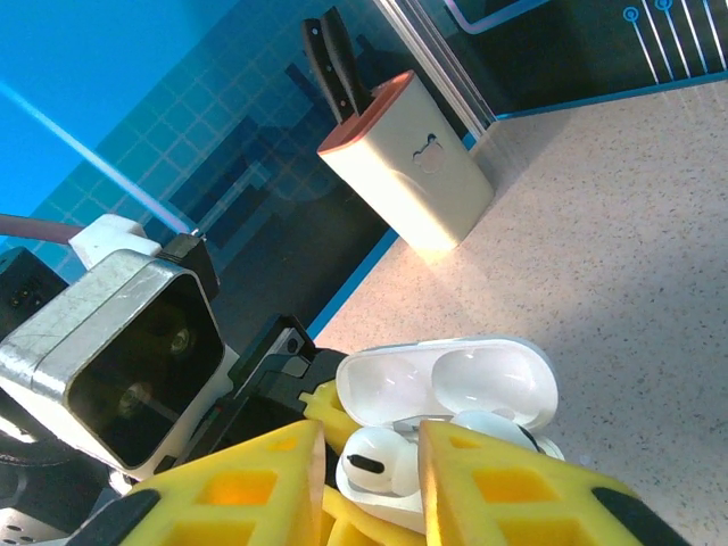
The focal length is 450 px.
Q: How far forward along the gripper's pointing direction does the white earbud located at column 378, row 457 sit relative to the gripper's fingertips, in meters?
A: 0.007 m
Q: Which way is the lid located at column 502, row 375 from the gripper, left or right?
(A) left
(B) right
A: (B)
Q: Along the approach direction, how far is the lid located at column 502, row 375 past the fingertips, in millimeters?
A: 11 mm
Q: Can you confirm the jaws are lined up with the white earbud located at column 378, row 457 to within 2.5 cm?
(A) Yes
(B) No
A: (A)
